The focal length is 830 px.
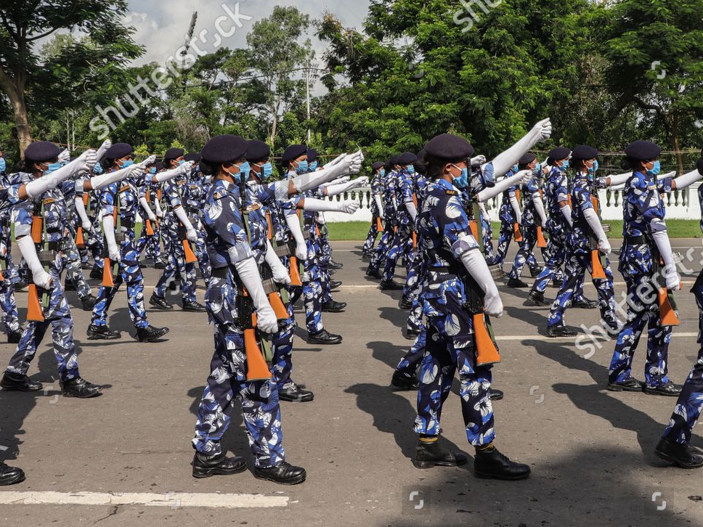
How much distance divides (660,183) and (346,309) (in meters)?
4.87

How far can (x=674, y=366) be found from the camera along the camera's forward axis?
25.2 ft

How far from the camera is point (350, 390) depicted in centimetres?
701

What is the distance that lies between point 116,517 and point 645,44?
29678 mm

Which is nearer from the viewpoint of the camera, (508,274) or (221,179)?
(221,179)

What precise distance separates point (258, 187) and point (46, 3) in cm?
2883

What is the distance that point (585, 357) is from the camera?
814 cm

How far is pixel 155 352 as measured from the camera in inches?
338

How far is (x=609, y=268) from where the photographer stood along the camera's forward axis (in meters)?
8.70

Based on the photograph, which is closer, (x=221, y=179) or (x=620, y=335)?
(x=221, y=179)

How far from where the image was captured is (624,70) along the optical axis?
105ft

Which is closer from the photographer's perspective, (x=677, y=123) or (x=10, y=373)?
(x=10, y=373)

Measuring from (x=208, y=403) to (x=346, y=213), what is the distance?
9.34 feet

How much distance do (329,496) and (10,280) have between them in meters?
3.40

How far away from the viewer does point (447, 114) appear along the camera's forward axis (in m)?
29.7

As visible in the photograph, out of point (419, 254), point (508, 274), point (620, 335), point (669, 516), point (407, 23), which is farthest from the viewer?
point (407, 23)

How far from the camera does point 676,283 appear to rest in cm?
651

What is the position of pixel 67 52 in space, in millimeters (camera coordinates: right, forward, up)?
(-11431, 32726, 8478)

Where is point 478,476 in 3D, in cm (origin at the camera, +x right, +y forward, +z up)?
(76, 505, -127)

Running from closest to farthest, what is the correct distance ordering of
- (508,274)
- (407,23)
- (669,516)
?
(669,516)
(508,274)
(407,23)

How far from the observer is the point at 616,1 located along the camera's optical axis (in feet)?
113

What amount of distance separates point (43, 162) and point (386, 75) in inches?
996

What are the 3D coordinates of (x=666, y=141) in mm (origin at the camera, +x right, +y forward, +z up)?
(13561, 36066, 5289)
